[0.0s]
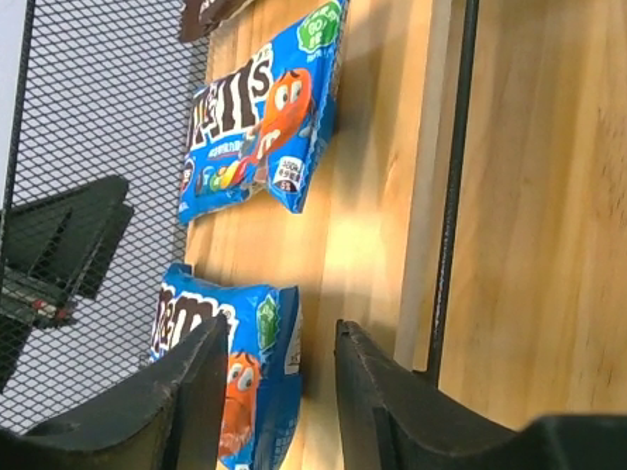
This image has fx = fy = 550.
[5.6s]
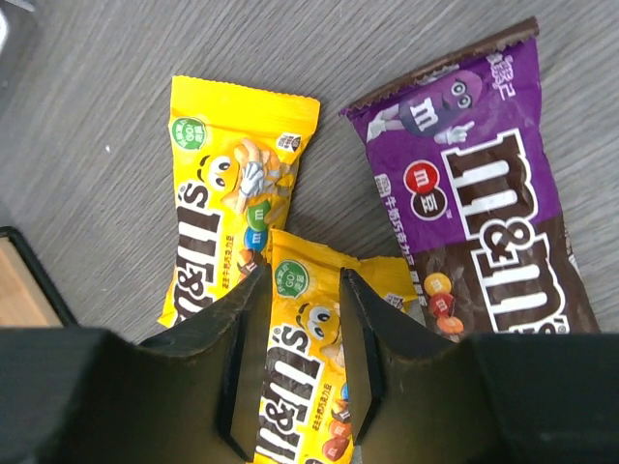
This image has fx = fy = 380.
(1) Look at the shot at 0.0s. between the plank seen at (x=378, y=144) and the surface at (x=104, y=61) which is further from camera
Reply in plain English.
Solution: From the camera's viewpoint, the farther of the plank seen at (x=378, y=144) and the surface at (x=104, y=61) is the surface at (x=104, y=61).
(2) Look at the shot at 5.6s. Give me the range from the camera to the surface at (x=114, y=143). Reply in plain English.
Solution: From the lens, the surface at (x=114, y=143) is about 20.4 cm away.
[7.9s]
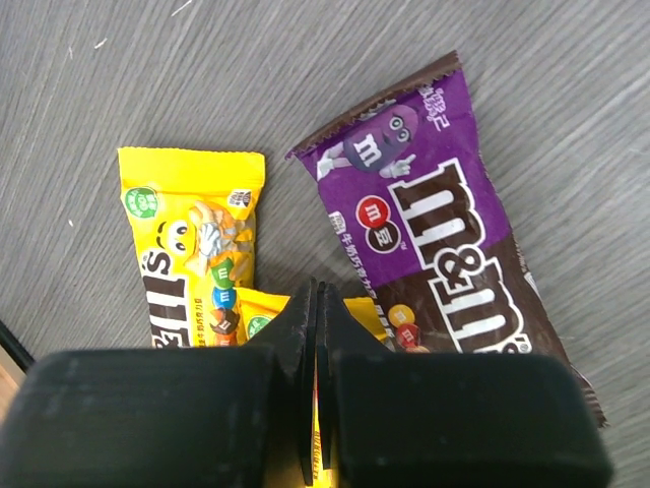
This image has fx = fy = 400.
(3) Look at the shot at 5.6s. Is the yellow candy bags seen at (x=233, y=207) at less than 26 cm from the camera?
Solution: Yep
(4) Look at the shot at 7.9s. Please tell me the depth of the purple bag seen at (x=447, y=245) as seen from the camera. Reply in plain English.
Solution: The estimated depth of the purple bag seen at (x=447, y=245) from the camera is 12.6 cm.
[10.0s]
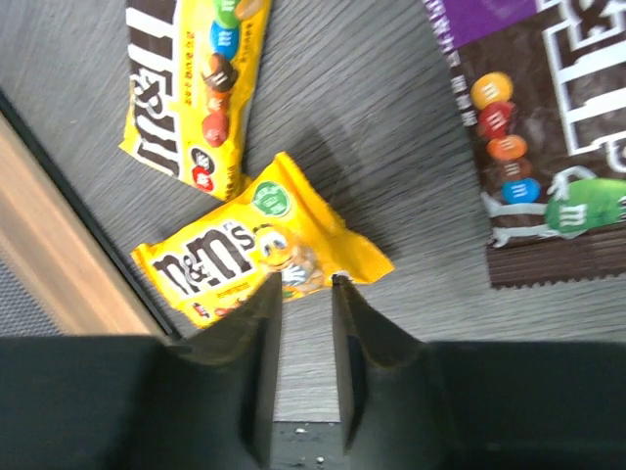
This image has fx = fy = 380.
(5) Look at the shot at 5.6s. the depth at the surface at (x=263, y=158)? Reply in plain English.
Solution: As far as I can tell, the surface at (x=263, y=158) is 14.8 cm from the camera.
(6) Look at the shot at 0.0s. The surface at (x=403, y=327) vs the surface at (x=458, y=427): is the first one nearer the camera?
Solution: Nope
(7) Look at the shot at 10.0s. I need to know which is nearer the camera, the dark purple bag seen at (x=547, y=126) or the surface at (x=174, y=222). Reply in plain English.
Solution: Looking at the dark purple bag seen at (x=547, y=126) and the surface at (x=174, y=222), the camera sits closer to the dark purple bag seen at (x=547, y=126).
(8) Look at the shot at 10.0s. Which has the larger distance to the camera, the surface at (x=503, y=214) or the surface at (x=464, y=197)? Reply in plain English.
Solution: Seen from the camera, of the surface at (x=503, y=214) and the surface at (x=464, y=197) the further one is the surface at (x=464, y=197).
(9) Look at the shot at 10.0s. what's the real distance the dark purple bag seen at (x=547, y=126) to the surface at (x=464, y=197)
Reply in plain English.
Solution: Measured point to point, the dark purple bag seen at (x=547, y=126) and the surface at (x=464, y=197) are 4.3 cm apart.
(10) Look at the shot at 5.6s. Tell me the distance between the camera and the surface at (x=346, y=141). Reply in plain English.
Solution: The camera sees the surface at (x=346, y=141) at a depth of 15.2 cm.
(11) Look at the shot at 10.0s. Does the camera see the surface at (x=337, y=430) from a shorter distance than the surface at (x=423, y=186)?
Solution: Nope
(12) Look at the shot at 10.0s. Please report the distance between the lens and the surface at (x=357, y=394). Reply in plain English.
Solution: The surface at (x=357, y=394) is at a depth of 7.4 cm.
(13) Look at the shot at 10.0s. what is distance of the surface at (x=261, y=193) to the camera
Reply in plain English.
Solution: The distance from the camera to the surface at (x=261, y=193) is 14.8 cm.
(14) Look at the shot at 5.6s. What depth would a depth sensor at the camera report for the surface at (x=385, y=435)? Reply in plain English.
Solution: The surface at (x=385, y=435) lies at roughly 6.9 cm from the camera.
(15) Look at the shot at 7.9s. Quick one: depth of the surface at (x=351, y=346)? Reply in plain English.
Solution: Seen from the camera, the surface at (x=351, y=346) lies at a depth of 8.5 cm.
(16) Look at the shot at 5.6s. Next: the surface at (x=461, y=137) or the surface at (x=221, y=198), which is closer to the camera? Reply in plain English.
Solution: Of the surface at (x=461, y=137) and the surface at (x=221, y=198), nearest the camera position is the surface at (x=461, y=137).
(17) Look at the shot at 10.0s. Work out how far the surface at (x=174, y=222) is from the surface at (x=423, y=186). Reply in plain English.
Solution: The distance separating the surface at (x=174, y=222) and the surface at (x=423, y=186) is roughly 14.1 cm.
